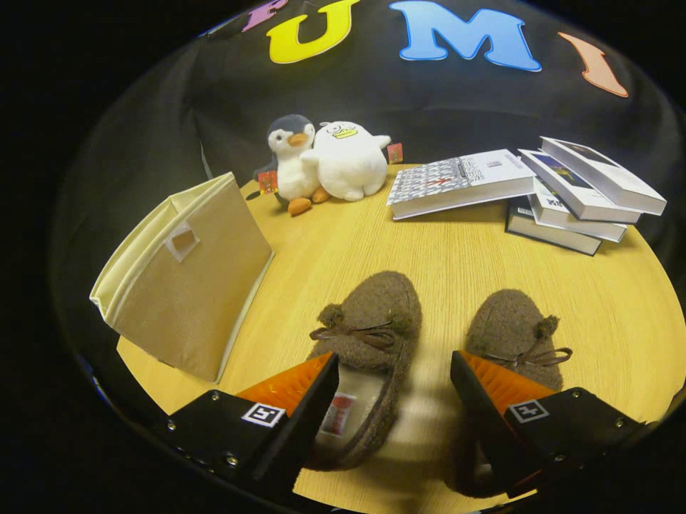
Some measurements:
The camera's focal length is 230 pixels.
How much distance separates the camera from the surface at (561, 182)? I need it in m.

Approximately 0.214 meters.

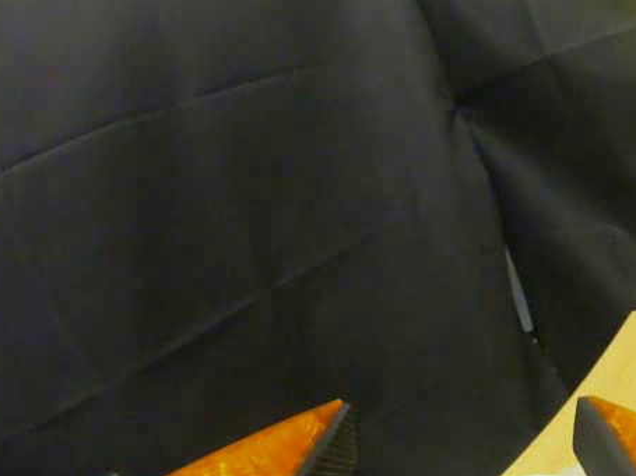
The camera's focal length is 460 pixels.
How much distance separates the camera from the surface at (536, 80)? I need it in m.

Approximately 0.728 meters.

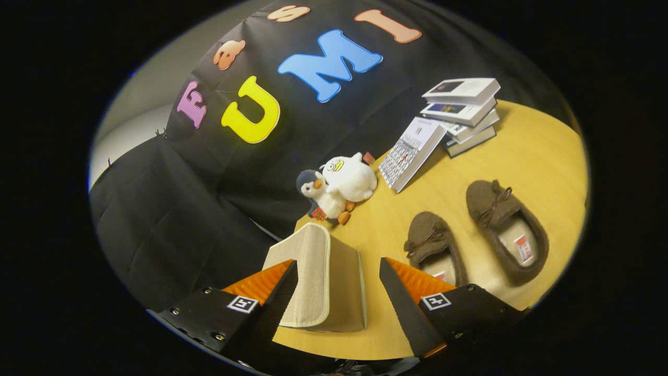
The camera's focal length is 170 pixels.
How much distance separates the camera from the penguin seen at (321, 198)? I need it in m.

Approximately 0.574 meters.

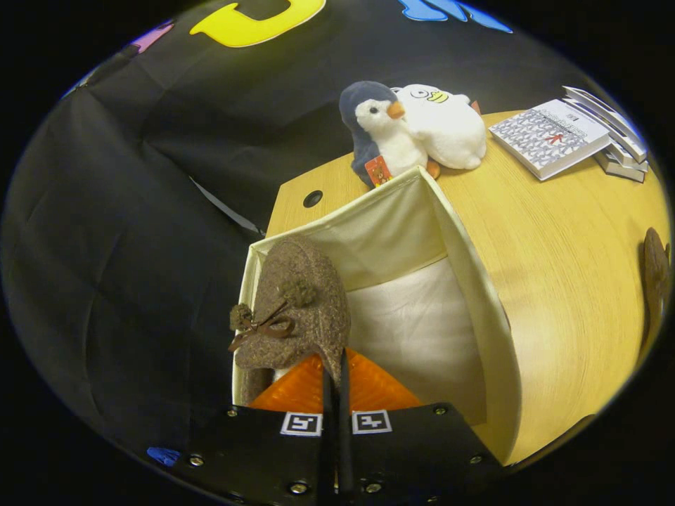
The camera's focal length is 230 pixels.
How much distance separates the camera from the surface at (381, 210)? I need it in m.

Approximately 0.195 meters.

